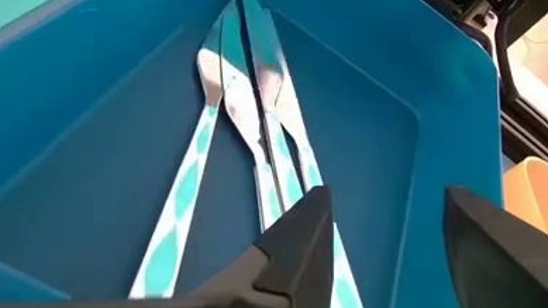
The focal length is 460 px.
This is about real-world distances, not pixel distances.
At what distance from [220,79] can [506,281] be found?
7.89 inches

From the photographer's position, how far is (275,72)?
0.266 m

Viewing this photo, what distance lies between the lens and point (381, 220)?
0.251 metres

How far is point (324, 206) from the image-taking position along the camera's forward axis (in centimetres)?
9.2

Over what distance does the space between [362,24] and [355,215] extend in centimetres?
13.4

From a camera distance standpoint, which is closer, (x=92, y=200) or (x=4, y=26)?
(x=92, y=200)

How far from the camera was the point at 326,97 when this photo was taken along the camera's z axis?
0.945 ft

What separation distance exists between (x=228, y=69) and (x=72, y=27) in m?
0.108

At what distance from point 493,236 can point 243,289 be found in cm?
4.2

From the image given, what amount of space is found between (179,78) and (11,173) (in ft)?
0.304

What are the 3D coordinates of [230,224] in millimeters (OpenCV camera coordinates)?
(-18, 31, 207)

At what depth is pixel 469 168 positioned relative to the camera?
23.6 cm

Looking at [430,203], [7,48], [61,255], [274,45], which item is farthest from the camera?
[274,45]

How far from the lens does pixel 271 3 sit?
0.307 metres

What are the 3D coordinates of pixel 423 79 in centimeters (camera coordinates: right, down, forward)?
(10.5, -5.3, 31.1)

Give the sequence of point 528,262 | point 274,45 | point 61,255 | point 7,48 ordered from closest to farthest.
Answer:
point 528,262
point 7,48
point 61,255
point 274,45

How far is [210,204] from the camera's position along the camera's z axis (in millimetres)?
208

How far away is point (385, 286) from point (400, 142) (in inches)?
4.18

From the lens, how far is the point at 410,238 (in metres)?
0.244

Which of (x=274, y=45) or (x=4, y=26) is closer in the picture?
(x=4, y=26)

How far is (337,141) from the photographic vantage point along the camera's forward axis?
0.270 metres

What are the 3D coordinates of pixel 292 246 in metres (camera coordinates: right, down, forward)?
(0.003, 0.015, 0.075)
